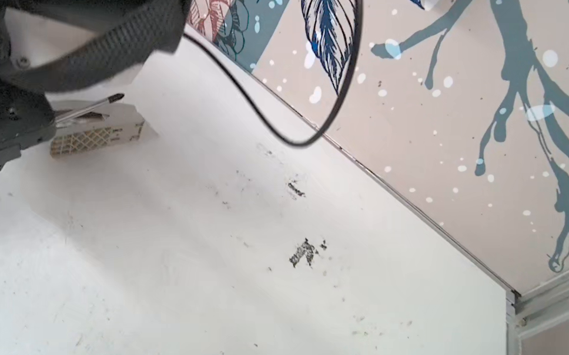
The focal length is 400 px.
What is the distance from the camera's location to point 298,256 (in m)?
0.463

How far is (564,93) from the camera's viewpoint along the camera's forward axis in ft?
1.809

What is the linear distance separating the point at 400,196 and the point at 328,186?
7.05 inches

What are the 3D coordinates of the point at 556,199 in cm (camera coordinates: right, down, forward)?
(37.1, 2.9, 60.6)

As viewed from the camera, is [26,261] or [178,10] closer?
[178,10]

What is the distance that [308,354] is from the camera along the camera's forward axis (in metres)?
0.392

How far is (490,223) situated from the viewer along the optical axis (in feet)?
2.156

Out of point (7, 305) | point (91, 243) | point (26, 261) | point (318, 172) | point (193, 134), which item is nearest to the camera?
point (7, 305)

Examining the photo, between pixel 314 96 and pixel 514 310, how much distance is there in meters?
0.441

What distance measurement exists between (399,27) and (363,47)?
2.14 inches

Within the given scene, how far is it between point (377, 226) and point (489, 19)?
0.284 meters

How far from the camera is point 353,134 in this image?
2.224 ft

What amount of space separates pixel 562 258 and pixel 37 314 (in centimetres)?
69.0

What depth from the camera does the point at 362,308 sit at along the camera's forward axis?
467 millimetres

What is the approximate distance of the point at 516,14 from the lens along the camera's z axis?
0.534 metres

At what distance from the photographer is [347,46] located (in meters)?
0.624

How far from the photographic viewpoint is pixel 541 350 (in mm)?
625

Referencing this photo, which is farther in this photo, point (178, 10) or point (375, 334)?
point (375, 334)

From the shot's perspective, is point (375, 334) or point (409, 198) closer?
point (375, 334)

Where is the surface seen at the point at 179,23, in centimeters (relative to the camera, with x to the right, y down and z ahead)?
(-3.2, -4.3, 11.6)

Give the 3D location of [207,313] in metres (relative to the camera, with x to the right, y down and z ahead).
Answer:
(-0.074, 0.118, 0.358)

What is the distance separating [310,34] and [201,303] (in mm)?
436

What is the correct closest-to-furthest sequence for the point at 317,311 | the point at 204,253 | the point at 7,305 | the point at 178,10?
the point at 178,10 < the point at 7,305 < the point at 204,253 < the point at 317,311
